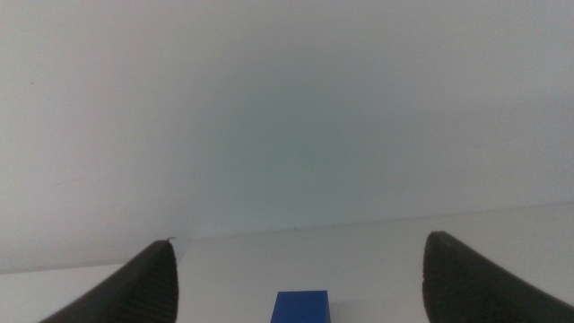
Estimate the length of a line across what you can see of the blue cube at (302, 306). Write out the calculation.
Actual span ≈ 5.2 cm
Edges: (273, 306), (328, 306)
Span in pixels = 328 - 273 = 55 px
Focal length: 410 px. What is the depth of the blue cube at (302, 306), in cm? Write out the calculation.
Depth = focal length · actual span / span in pixels = 410 · 5.2 / 55 = 38.8 cm
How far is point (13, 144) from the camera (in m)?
0.626
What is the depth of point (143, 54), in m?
0.579
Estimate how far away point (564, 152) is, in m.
0.612
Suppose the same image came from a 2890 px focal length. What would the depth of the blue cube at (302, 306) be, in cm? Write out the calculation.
Depth = focal length · actual span / span in pixels = 2890 · 5.2 / 55 = 273.2 cm
